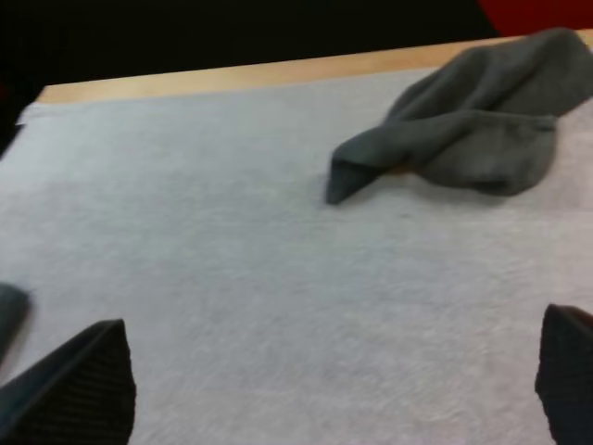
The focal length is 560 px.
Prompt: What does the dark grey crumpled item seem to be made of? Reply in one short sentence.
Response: It seems to be made of soft fabric.

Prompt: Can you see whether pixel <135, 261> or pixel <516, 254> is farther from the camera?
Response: pixel <135, 261>

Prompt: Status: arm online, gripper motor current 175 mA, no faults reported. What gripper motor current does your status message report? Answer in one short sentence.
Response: The gripper motor current is 175 mA.

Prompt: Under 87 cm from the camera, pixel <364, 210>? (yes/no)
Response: yes

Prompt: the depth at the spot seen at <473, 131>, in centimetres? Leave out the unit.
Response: 49.0

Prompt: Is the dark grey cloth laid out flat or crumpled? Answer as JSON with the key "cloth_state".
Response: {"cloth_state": "crumpled"}

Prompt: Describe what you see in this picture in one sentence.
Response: A crumpled dark grey cloth lies near the far edge of a light grey surface with a wood-coloured border, with dark gripper fingers showing at the lower corners and another dark object partly in view at the left edge.

